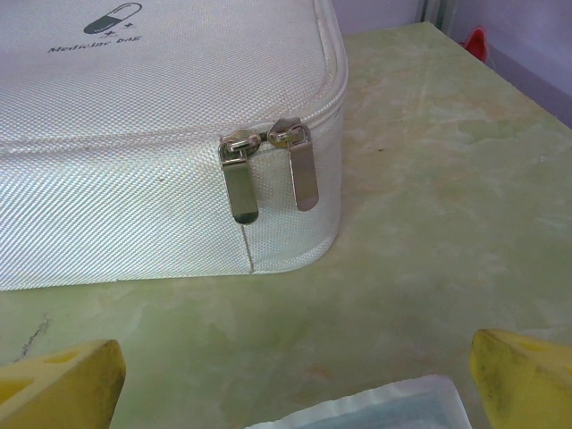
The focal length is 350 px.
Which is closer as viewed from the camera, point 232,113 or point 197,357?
point 232,113

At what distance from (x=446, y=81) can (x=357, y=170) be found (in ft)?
0.493

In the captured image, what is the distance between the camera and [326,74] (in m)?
0.148

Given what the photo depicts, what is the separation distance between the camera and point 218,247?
168mm

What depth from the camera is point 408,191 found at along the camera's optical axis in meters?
0.226

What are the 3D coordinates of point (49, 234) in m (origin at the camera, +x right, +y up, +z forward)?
(-0.110, -0.009, 0.158)

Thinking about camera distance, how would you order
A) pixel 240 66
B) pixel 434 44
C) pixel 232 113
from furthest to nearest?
pixel 434 44
pixel 240 66
pixel 232 113

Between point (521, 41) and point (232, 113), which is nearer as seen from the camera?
point (232, 113)

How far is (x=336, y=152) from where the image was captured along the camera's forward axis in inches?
6.17

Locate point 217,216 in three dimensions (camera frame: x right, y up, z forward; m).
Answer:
(-0.031, -0.001, 0.152)

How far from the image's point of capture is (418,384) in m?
0.145

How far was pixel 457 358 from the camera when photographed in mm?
155

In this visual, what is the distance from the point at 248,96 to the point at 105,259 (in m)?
0.110

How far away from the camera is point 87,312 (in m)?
0.183

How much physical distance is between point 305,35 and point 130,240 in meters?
0.129

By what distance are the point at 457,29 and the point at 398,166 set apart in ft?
0.890

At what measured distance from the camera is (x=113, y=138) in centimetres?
12.9

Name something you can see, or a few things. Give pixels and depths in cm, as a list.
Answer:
- dark capsule logo (112, 18): 20.6 cm
